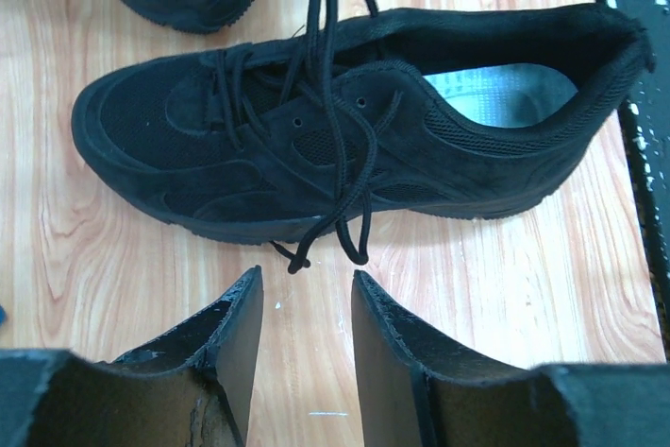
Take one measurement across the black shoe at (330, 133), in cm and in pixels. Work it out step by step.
Physical size ≈ 24.5 cm
Edge pixels: (128, 200), (644, 31)
Size in the image = √((644 - 128)² + (200 - 31)²) = 543 px
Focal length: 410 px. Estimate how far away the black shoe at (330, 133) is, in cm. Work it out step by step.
Distance from the camera = focal length × physical size / size in the image = 410 × 24.5 / 543 = 18.5 cm
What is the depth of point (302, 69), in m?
0.175
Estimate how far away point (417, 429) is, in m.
0.061
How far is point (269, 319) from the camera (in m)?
0.252
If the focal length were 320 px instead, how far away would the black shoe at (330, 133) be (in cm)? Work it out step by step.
Distance from the camera = focal length × physical size / size in the image = 320 × 24.5 / 543 = 14.4 cm
